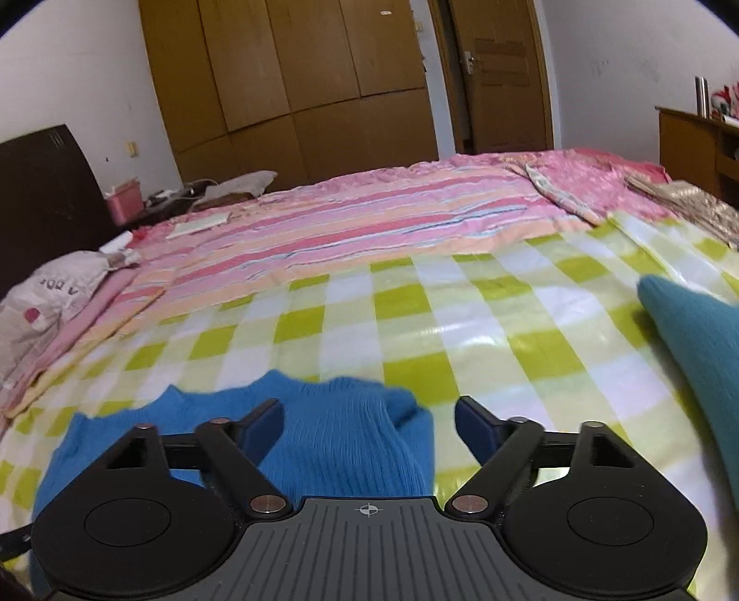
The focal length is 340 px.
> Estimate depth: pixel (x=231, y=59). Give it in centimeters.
about 155.0 cm
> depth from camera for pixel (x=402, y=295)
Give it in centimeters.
about 37.4 cm
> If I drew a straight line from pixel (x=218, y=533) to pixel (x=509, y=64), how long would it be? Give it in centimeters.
about 301.5 cm
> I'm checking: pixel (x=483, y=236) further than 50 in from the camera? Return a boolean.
false
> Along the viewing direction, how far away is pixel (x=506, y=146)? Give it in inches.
about 93.4 in
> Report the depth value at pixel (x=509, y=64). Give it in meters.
about 1.988 m
